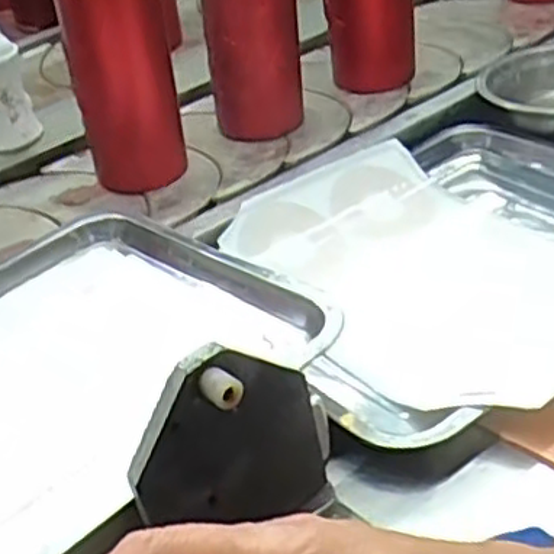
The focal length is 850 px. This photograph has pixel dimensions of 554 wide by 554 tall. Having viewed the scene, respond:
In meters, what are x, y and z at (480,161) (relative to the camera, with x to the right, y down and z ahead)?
(0.178, -0.101, 0.759)

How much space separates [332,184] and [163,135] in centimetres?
15.6

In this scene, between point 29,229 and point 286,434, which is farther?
point 29,229

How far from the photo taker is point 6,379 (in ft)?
1.696

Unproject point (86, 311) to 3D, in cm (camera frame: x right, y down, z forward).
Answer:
(-12.7, 2.3, 56.2)

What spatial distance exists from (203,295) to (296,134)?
300 millimetres

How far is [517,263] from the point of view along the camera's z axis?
65.8 centimetres

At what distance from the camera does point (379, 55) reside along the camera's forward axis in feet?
2.930

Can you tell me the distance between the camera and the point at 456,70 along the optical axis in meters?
0.921

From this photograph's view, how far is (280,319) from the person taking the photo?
1.701 feet

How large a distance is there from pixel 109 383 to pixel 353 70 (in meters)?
0.552

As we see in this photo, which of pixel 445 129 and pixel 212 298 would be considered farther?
pixel 445 129

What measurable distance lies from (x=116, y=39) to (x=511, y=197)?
0.346m

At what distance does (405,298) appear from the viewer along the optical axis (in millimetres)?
691

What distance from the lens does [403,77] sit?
918mm

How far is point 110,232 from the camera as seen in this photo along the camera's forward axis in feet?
2.071

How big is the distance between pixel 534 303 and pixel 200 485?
357 millimetres

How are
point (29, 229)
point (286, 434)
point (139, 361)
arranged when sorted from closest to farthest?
point (286, 434)
point (139, 361)
point (29, 229)

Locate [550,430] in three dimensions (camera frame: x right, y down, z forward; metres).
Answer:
(0.150, 0.084, 0.475)

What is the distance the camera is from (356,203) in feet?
2.321

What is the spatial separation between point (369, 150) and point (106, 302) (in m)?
0.292

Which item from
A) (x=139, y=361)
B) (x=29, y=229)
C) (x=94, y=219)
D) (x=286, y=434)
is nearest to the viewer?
(x=286, y=434)

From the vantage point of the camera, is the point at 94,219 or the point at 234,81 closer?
the point at 94,219
